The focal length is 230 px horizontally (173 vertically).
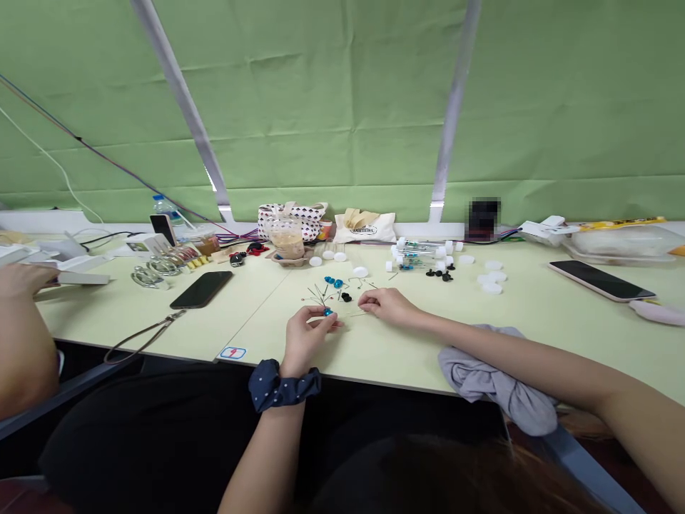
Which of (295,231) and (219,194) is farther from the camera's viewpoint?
(219,194)

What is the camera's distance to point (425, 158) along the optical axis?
0.622 m

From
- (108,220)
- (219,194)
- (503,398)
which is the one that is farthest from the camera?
(108,220)

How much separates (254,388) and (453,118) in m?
0.863

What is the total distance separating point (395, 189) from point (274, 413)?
0.714 meters

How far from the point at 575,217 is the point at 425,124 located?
1.817 feet

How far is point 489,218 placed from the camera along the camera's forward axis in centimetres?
68.0

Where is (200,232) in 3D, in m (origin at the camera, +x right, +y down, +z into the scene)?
(-0.449, -0.104, 0.725)

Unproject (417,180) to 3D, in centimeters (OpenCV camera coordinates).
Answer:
(21.8, -29.2, 65.5)

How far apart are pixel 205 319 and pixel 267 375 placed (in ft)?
0.840

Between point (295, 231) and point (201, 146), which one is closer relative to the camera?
point (295, 231)

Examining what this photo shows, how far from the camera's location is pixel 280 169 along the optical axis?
714 millimetres

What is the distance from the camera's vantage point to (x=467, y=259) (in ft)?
1.944

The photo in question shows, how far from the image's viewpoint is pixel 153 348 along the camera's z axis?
0.408 meters

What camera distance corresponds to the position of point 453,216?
0.709m

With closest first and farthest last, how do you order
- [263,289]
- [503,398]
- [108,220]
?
[503,398] → [263,289] → [108,220]

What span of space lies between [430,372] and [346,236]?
0.546 m

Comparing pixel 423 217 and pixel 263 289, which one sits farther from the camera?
pixel 423 217

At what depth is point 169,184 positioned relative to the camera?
32.37 inches

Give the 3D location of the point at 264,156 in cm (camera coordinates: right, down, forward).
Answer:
(-23.6, -40.6, 69.6)

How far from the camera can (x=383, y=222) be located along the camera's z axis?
717mm

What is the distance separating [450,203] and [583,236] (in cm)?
33.3

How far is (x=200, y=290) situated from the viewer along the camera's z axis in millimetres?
549
